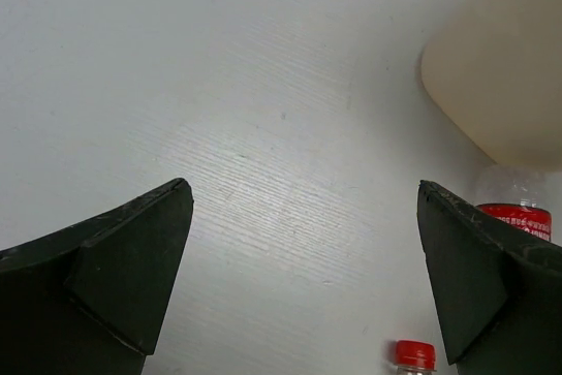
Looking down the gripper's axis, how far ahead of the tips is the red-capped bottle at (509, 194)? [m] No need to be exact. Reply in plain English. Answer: The along-axis distance from the fingertips to the red-capped bottle at (509, 194) works out to 0.10 m.
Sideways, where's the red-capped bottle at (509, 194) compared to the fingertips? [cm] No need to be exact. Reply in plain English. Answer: Laterally, the red-capped bottle at (509, 194) lies away from the gripper tips by 17 cm right.
